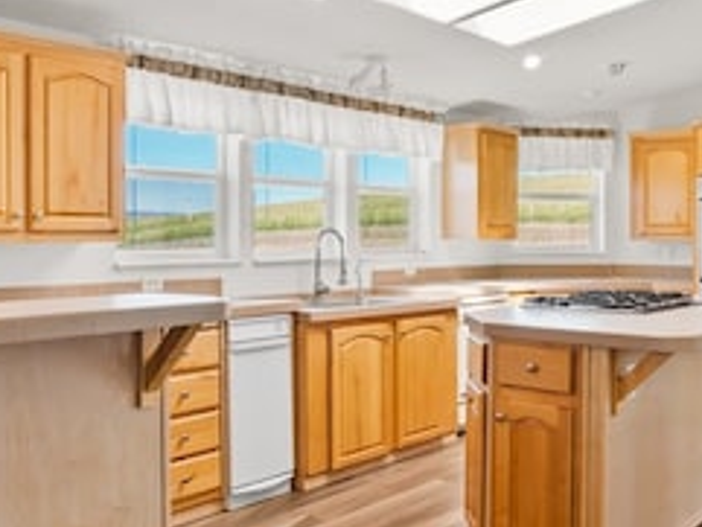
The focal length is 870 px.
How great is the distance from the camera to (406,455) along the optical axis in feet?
15.1

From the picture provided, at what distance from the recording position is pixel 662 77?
562 cm

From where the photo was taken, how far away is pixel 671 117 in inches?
241

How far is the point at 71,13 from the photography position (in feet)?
11.8

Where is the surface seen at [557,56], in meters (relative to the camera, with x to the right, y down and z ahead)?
(1.20, -1.20, 4.89)

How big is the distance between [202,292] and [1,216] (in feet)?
3.89

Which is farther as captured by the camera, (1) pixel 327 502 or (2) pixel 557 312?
(1) pixel 327 502

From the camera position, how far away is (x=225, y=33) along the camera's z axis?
157 inches

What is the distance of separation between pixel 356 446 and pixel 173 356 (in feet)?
7.27

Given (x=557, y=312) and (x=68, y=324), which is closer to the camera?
(x=68, y=324)

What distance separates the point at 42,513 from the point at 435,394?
111 inches

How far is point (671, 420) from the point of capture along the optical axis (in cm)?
326

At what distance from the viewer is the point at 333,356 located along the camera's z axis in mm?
4155

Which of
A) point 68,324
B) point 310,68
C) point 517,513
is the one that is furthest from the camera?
point 310,68

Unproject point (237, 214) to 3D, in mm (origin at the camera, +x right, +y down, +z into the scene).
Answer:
(-567, -264, 4540)

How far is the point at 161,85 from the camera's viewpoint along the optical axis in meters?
4.03

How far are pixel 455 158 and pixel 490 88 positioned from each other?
53cm

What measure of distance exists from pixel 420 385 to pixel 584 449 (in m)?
1.80

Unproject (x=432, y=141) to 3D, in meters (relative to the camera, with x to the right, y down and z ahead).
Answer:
(0.54, -0.80, 5.58)

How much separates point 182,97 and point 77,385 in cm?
221

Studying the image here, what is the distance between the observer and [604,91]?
19.1 feet

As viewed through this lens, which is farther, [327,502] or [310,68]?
[310,68]

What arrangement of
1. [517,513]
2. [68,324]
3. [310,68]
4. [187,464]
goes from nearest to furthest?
[68,324]
[517,513]
[187,464]
[310,68]
